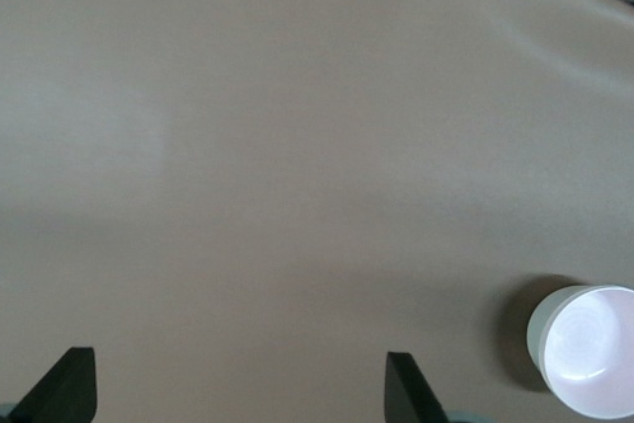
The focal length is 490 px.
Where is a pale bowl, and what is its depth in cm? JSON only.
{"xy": [601, 351], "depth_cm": 45.9}
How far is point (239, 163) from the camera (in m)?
0.475
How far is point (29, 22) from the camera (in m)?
0.469
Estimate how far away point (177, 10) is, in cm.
46.8
